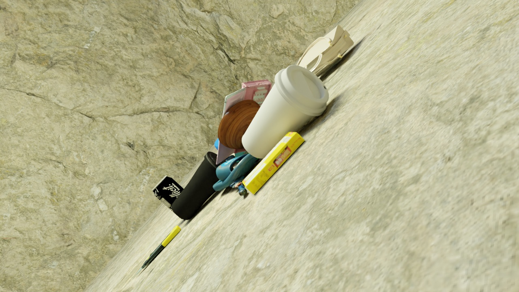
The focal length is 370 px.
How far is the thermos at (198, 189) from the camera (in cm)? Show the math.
Edges: (216, 155), (176, 214)
Real span parallel to the image plane ≈ 22.0 cm
Apparent span = √((216 − 176)² + (214 − 155)²) = 71 px
Depth = focal length × real span / apparent span = 370 × 22.0 / 71 = 114.6 cm
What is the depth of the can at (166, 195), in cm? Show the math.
Edges: (158, 182), (176, 198)
Real span parallel to the image plane ≈ 7.9 cm
Apparent span = √((176 − 158)² + (198 − 182)²) = 24 px
Depth = focal length × real span / apparent span = 370 × 7.9 / 24 = 121.8 cm
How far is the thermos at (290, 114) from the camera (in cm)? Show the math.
Edges: (242, 144), (323, 83)
Real span parallel to the image plane ≈ 23.4 cm
Apparent span = √((323 − 242)² + (144 − 83)²) = 101 px
Depth = focal length × real span / apparent span = 370 × 23.4 / 101 = 85.7 cm
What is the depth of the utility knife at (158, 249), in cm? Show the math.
Edges: (179, 226), (136, 273)
Real span parallel to the image plane ≈ 19.4 cm
Apparent span = √((179 − 136)² + (273 − 226)²) = 64 px
Depth = focal length × real span / apparent span = 370 × 19.4 / 64 = 112.2 cm
